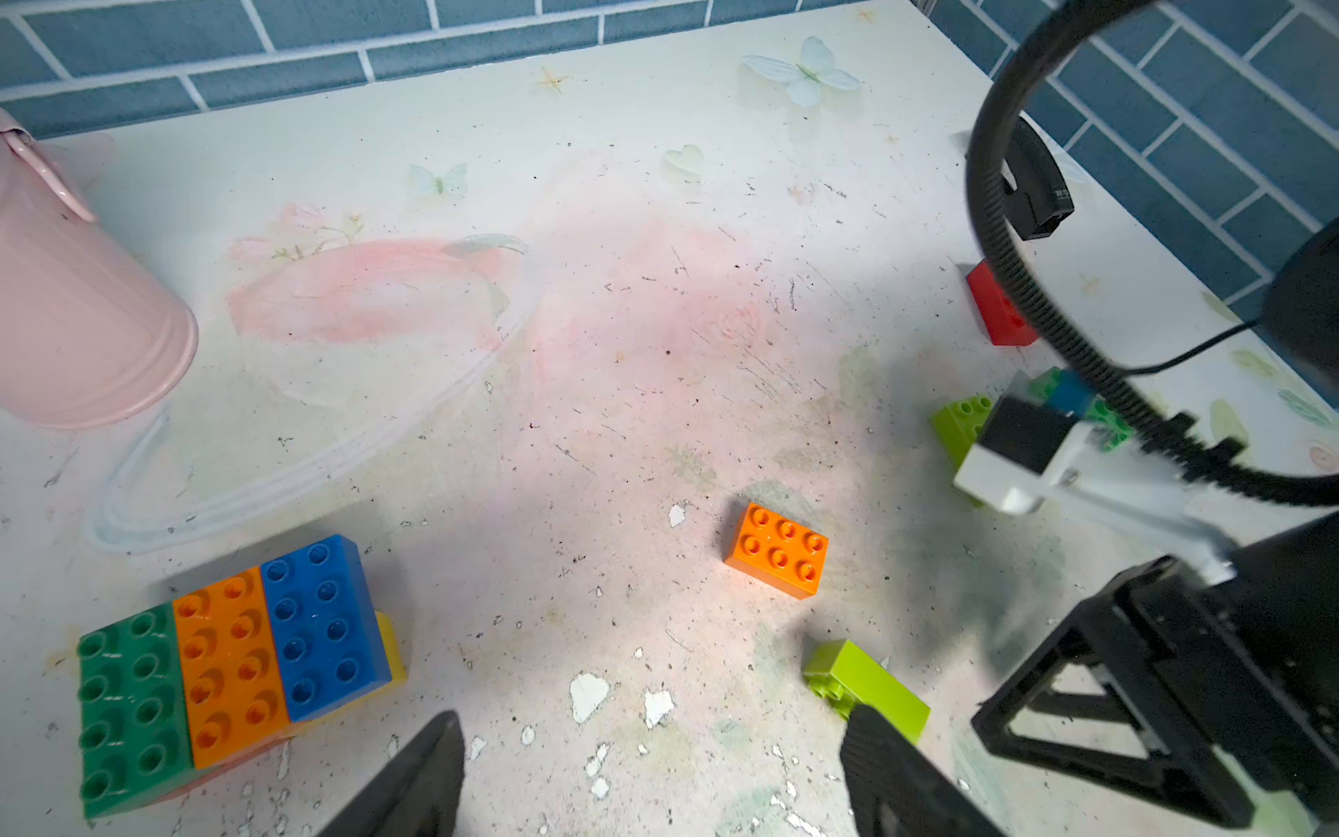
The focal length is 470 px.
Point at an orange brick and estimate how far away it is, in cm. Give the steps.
Pixel: (778, 553)
Opposite edges: (739, 533), (821, 572)
Apparent span = √((821 − 739)² + (572 − 533)²) = 91 px
Actual span ≈ 4.7 cm
Depth = focal length × actual span ÷ apparent span = 470 × 4.7 ÷ 91 = 24.3 cm
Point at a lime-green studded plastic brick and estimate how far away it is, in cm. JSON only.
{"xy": [844, 675], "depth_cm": 22.6}
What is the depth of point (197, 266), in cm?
29.4
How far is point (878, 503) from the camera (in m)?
0.292
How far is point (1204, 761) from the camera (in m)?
0.142
